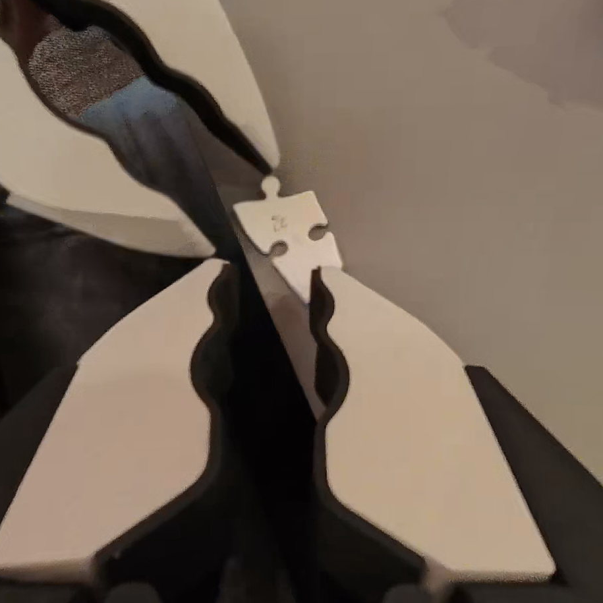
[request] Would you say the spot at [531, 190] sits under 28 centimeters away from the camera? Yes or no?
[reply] Yes.
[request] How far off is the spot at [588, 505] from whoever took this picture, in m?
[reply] Estimated at 0.072 meters.
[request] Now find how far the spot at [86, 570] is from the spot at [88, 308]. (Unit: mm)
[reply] My estimate is 153 millimeters.
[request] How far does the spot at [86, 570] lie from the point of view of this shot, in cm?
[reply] Maybe 6.0 centimeters.
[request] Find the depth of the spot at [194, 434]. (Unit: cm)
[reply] About 7.8 centimeters from the camera.
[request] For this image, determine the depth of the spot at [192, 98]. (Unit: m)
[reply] Estimated at 0.145 meters.
